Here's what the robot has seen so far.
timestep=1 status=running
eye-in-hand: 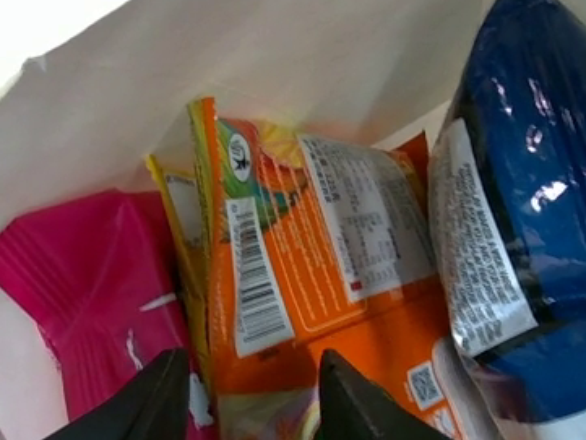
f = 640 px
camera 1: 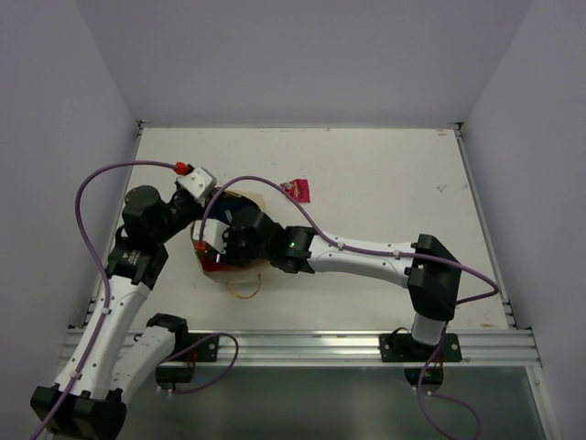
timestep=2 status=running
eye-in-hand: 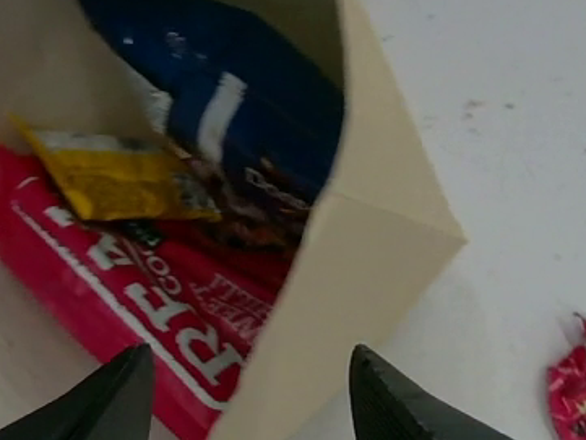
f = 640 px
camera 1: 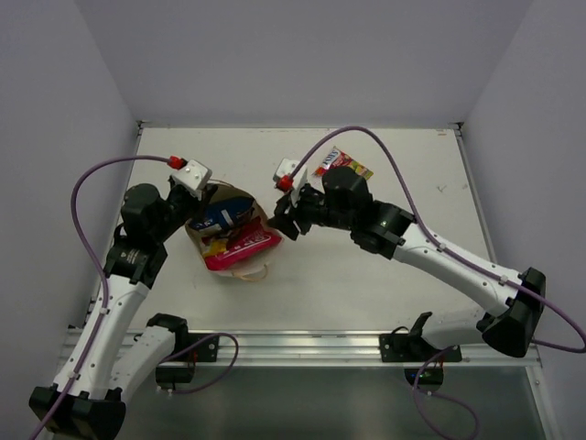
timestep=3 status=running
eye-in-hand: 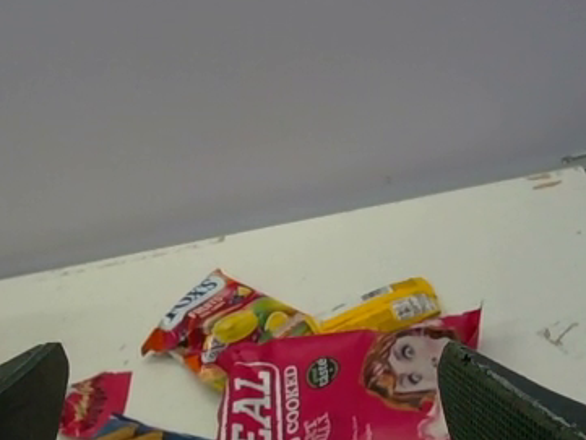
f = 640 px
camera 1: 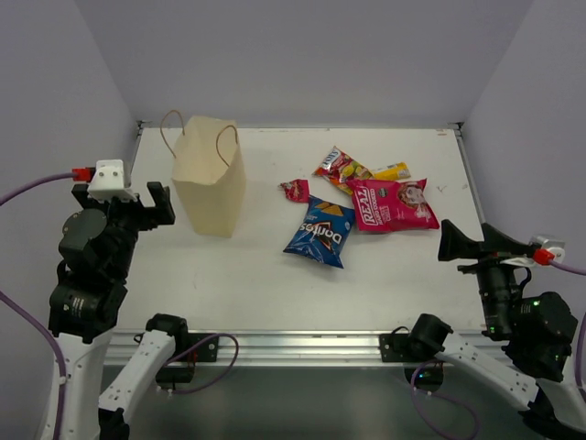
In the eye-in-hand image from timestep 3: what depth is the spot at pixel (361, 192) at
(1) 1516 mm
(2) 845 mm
2
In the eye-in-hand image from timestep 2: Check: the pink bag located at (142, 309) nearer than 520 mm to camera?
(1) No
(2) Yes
2
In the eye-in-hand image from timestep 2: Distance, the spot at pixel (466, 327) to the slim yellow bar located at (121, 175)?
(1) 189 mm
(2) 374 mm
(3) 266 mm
3
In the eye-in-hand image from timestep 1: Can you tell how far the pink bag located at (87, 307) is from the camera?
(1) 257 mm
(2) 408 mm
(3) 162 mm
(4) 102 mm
3
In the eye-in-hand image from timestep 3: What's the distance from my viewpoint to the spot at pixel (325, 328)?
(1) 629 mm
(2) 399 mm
1
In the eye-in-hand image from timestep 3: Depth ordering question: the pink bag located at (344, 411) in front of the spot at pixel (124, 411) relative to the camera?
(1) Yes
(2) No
1
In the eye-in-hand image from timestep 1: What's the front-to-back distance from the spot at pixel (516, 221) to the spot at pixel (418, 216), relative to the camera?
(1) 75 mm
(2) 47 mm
1
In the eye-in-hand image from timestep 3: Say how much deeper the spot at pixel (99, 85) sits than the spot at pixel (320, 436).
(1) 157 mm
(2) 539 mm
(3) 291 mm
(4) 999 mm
3
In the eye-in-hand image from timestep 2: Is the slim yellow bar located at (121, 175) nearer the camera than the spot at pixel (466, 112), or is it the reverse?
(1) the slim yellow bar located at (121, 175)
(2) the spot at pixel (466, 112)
1
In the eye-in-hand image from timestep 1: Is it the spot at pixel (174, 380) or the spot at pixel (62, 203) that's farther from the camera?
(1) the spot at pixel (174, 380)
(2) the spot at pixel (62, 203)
2
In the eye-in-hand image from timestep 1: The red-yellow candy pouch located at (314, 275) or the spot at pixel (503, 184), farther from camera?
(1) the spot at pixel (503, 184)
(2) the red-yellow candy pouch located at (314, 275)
2
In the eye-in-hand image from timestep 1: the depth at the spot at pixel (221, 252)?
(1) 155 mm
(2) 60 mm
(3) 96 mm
1
